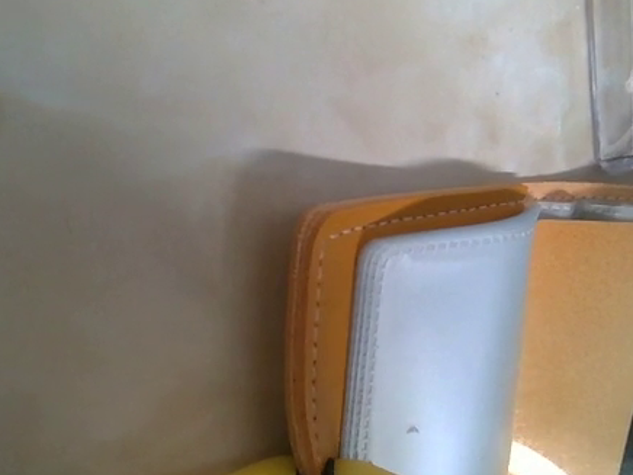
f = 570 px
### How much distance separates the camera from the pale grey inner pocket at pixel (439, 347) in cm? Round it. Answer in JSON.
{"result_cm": 9}

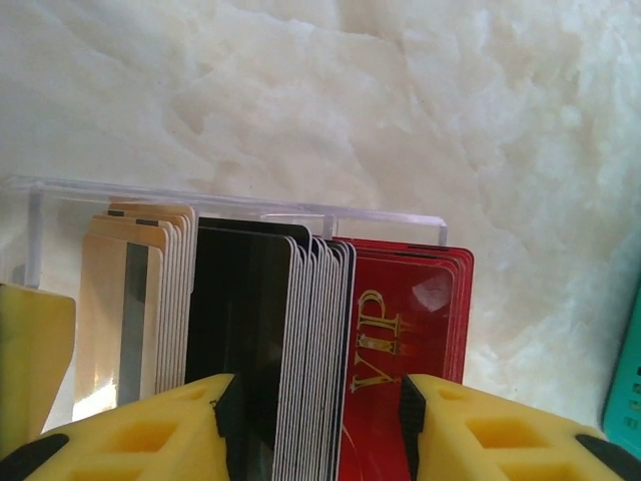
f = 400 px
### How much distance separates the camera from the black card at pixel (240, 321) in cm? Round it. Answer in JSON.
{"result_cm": 9}

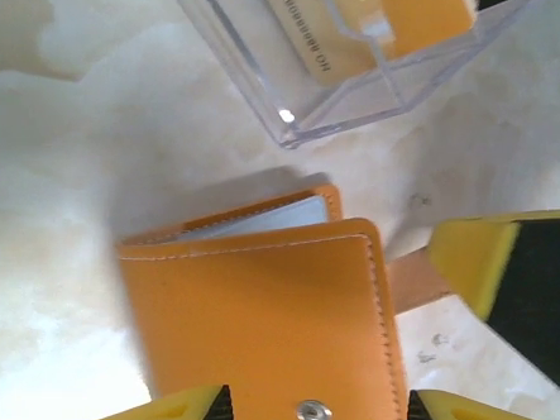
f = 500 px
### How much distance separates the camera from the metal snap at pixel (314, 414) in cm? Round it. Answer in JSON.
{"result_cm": 13}

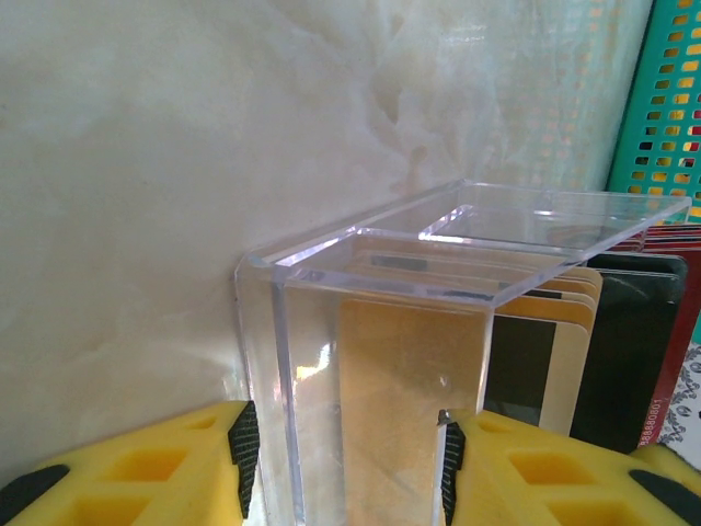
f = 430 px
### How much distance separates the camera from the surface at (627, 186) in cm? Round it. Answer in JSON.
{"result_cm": 32}

